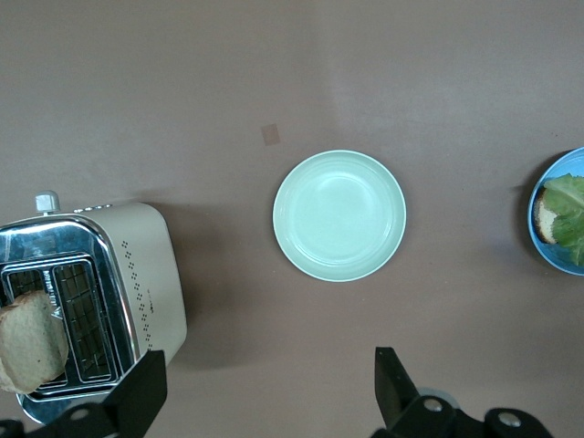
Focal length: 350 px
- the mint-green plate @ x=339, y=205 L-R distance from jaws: 8 centimeters right.
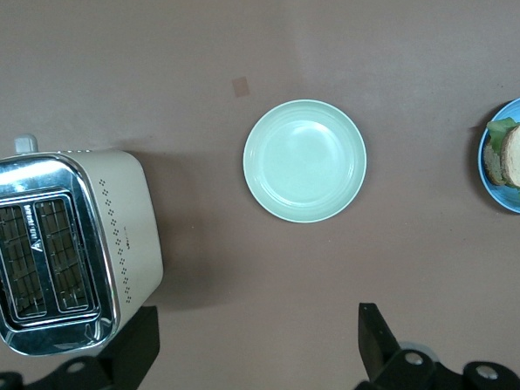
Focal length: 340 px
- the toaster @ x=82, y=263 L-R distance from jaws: 23 centimeters left.
